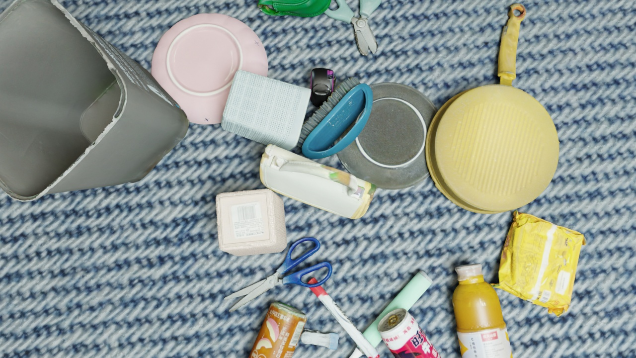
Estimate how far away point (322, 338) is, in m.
0.66
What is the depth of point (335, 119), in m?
0.66
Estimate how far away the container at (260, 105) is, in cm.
68.1
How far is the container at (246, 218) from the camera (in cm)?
65.7
